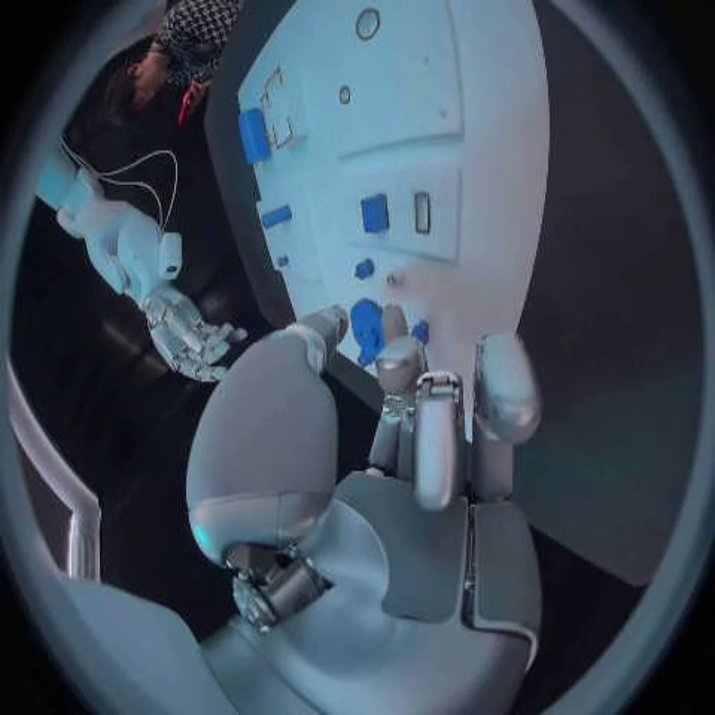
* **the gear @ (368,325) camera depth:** 0.223 meters.
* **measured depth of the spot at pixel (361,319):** 0.229 meters.
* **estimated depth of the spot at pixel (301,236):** 0.241 meters.
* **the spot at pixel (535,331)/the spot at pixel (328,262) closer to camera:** The spot at pixel (535,331).
